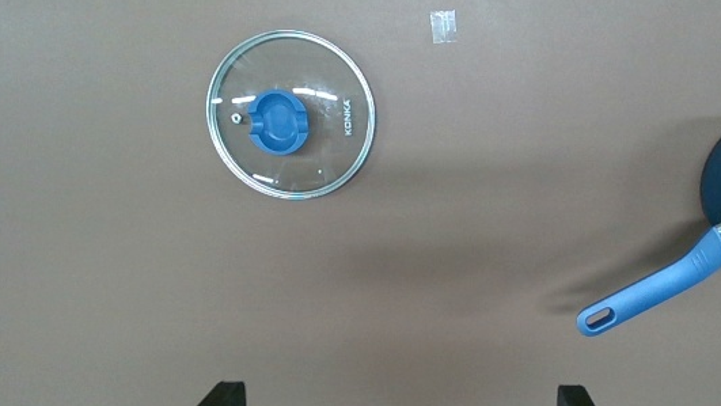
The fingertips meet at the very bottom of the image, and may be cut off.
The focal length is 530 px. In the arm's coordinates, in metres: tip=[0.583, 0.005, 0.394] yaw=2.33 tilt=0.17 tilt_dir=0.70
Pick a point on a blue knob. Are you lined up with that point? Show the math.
Blue knob: pixel (277, 114)
Where the gripper would land: (430, 156)
Offset right in the picture: about -0.142 m
Offset up in the picture: about 0.051 m
Picture right, in the arm's axes = (cos(yaw), sin(yaw)) = (cos(2.33), sin(2.33)) = (-0.688, 0.725)
Picture up, in the arm's axes = (-sin(yaw), cos(yaw)) = (-0.725, -0.688)
Move = offset right * picture right + offset up * picture up = -0.142 * (-0.688, 0.725) + 0.051 * (-0.725, -0.688) = (0.061, -0.138) m
Goal = tip + move = (0.583, 0.005) + (0.061, -0.138) = (0.644, -0.133) m
Length of the move = sqrt(0.061^2 + (-0.138)^2) = 0.151 m
Lined up (within 0.02 m)? 0.151 >= 0.02, so no
